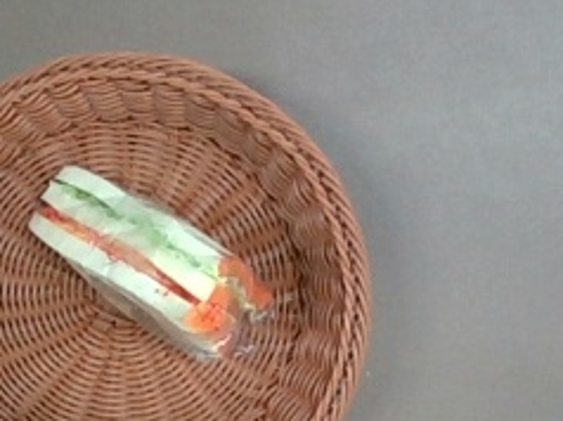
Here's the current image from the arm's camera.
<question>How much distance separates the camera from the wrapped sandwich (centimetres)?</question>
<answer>Estimated at 48.3 cm.</answer>
